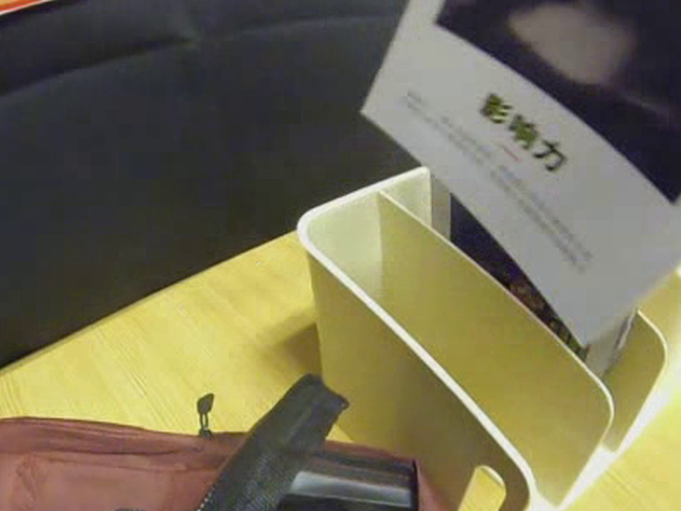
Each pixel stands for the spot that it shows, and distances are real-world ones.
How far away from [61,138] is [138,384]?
277 mm

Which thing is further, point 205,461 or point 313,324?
point 313,324

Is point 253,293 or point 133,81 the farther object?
point 253,293

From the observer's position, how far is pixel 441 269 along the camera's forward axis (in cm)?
42.1

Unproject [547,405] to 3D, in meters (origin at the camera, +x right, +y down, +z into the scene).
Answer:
(0.154, 0.103, 0.362)

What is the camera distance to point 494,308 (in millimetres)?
383

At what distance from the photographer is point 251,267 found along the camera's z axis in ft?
2.143

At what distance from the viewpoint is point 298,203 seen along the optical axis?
0.656 metres

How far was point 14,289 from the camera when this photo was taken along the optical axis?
46.2 cm

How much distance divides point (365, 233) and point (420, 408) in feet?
0.580

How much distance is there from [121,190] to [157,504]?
324 mm

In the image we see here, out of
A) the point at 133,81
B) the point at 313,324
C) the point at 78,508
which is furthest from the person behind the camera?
the point at 313,324

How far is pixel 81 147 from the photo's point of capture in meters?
0.435

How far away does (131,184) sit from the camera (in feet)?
1.615

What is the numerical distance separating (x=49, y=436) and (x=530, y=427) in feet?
1.228

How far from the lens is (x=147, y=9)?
40.7cm

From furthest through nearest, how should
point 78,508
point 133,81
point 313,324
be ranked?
point 313,324 → point 133,81 → point 78,508

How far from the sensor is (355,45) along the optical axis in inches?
22.58

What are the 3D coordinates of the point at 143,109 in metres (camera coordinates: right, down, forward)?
(-0.158, -0.153, 0.454)

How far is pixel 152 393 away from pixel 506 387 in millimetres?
323

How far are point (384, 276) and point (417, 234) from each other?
73 mm

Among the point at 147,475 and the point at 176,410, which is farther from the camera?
the point at 176,410

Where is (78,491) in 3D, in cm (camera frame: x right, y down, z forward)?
(-17.8, 18.7, 31.9)
